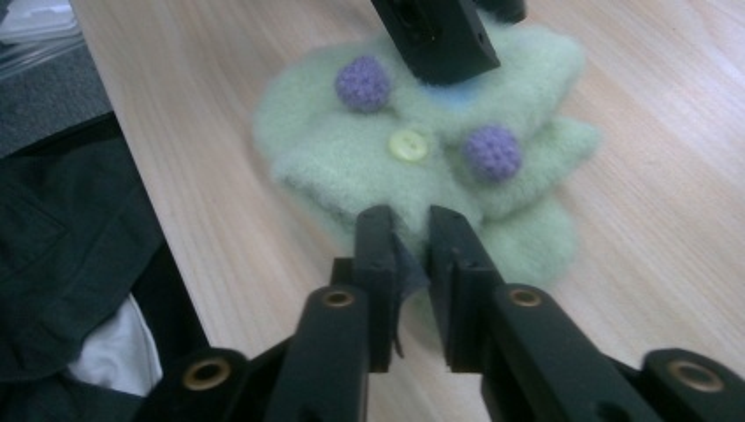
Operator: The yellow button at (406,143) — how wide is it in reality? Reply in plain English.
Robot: The yellow button at (406,143) is approximately 1.0 cm in width.
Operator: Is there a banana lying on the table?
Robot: No, there is no banana on the table.
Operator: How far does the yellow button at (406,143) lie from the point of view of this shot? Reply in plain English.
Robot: The estimated depth of the yellow button at (406,143) from the camera is 10.0 cm.
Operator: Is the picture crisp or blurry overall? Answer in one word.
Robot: Blurry
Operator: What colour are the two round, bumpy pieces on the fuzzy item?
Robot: The two round, bumpy pieces are purple.
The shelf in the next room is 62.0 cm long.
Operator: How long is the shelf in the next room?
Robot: 62.0 cm
